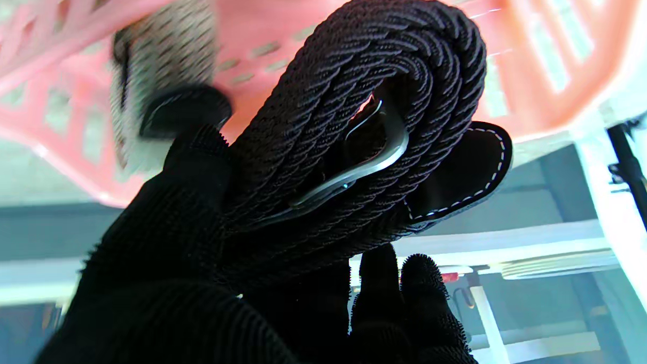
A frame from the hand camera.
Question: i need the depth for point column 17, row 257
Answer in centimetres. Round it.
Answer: 36 centimetres

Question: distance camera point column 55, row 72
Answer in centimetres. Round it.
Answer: 16 centimetres

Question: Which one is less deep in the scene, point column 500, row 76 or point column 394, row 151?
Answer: point column 394, row 151

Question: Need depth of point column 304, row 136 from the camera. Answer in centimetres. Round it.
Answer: 8 centimetres

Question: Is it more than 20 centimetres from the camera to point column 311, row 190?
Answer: no

